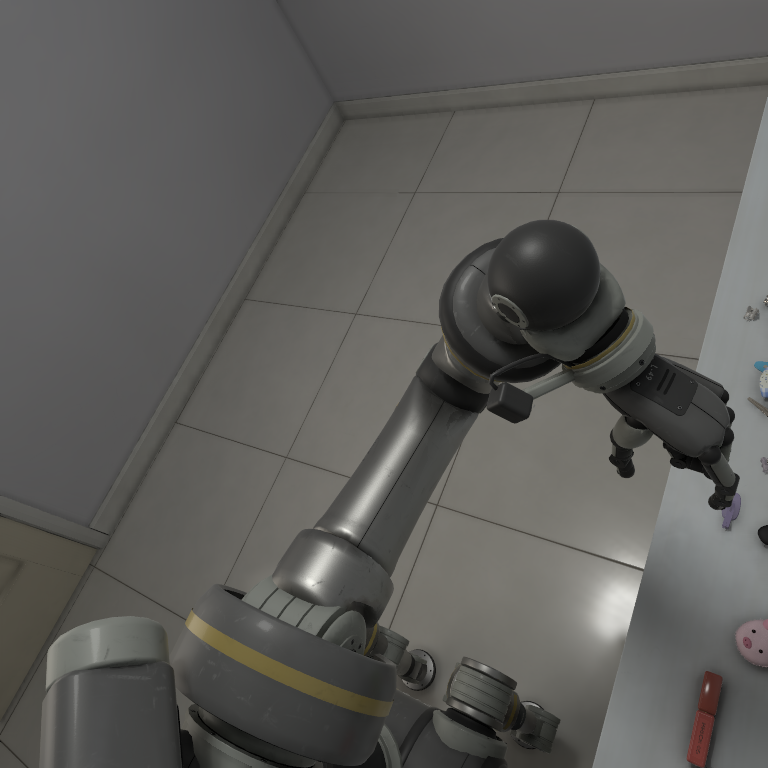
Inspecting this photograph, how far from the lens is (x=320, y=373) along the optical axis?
225.2 centimetres

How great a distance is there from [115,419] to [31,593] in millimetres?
647

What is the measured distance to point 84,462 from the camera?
218.0 centimetres

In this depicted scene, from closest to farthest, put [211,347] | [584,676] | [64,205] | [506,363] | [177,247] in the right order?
[506,363]
[584,676]
[64,205]
[177,247]
[211,347]

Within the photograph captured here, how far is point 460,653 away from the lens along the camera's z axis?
5.166 ft

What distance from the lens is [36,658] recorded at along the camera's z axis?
2165 mm

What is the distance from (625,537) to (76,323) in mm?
1829

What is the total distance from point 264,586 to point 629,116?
226.3cm

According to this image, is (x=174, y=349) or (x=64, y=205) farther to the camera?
(x=174, y=349)

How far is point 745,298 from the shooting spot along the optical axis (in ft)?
2.997

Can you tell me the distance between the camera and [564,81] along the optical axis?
2.324m

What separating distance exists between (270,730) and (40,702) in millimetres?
2109

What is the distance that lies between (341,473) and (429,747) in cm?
107.4

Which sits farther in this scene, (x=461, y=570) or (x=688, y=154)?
(x=688, y=154)

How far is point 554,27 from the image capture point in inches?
85.17

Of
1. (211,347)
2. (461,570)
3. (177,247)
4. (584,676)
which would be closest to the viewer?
(584,676)

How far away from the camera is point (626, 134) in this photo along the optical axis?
2.186 metres

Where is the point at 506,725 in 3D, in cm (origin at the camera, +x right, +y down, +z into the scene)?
(23.6, 65.9, 118.2)

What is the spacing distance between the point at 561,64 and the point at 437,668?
2.113 metres

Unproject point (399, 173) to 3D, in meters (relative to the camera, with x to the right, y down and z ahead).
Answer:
(0.066, -0.900, 2.620)

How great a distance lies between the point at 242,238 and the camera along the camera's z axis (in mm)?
2607

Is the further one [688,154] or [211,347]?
[211,347]

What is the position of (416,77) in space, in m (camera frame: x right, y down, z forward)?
(0.138, -1.303, 2.604)
